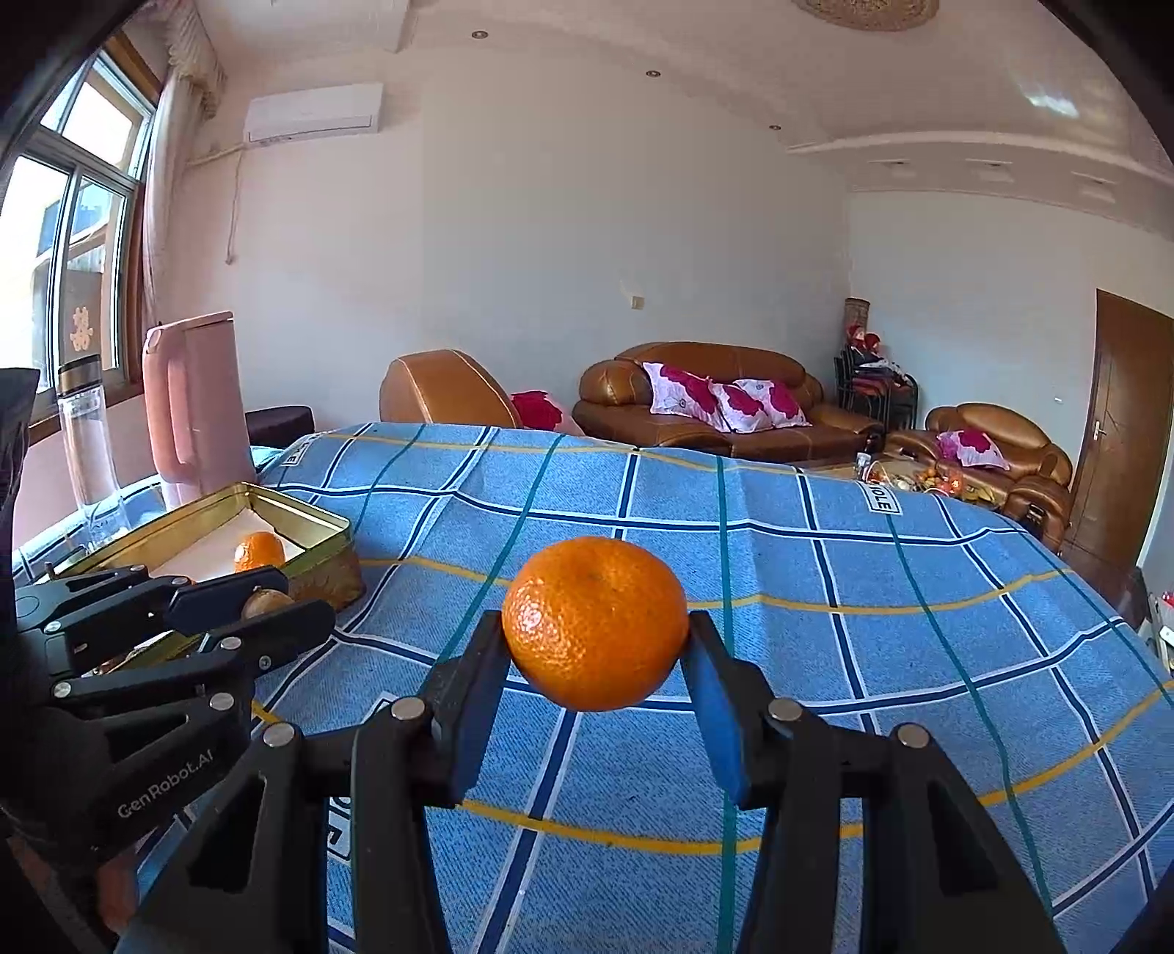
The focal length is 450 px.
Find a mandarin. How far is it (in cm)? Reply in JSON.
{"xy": [593, 614], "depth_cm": 9.7}
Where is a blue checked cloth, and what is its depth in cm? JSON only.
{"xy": [596, 833], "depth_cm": 14.2}
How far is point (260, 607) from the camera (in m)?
0.126
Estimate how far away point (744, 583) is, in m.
0.296
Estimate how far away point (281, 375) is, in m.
1.934
